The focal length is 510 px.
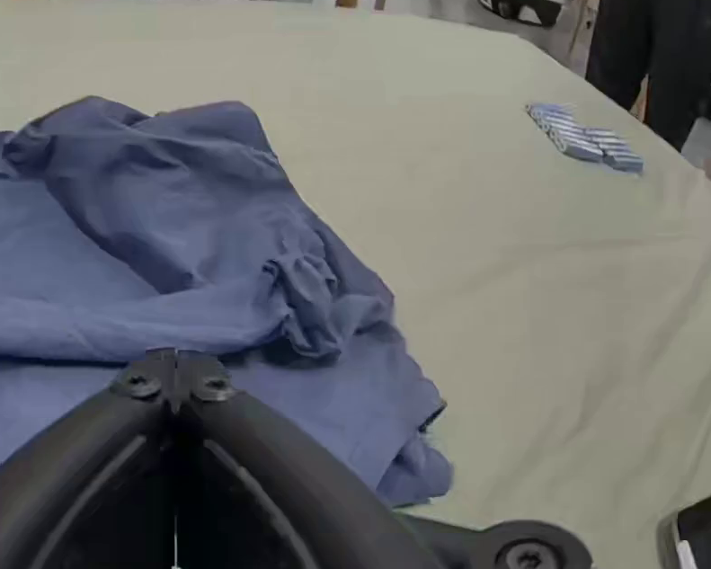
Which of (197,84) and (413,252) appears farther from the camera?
(197,84)

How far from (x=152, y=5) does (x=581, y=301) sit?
2.491 ft

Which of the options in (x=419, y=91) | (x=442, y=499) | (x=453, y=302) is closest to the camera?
(x=442, y=499)

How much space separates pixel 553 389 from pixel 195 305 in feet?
0.762

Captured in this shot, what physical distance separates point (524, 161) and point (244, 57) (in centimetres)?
37.3

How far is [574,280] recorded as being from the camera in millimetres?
420

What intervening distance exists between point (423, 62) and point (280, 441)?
0.752 meters

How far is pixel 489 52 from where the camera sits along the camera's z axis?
0.881 metres

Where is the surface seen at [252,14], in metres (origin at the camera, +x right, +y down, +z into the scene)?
(-0.156, -0.445, 0.756)

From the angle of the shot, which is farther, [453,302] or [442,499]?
[453,302]

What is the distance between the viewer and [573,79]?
88.0 centimetres

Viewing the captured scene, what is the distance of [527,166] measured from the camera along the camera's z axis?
0.552 metres

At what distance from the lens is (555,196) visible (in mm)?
519

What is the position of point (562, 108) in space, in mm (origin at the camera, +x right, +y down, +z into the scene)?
(322, -232, 716)

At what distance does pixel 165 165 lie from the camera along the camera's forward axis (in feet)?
1.022

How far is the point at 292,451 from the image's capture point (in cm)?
9.7

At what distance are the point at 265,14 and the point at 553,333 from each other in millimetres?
692

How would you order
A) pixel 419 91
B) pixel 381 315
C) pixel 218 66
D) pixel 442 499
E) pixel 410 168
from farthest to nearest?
1. pixel 419 91
2. pixel 218 66
3. pixel 410 168
4. pixel 381 315
5. pixel 442 499

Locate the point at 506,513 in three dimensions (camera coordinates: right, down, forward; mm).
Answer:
(87, 123, 262)

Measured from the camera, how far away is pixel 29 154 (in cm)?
30.1

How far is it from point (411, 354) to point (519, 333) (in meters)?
0.088

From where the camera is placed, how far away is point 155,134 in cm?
31.3

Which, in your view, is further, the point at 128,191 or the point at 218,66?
the point at 218,66
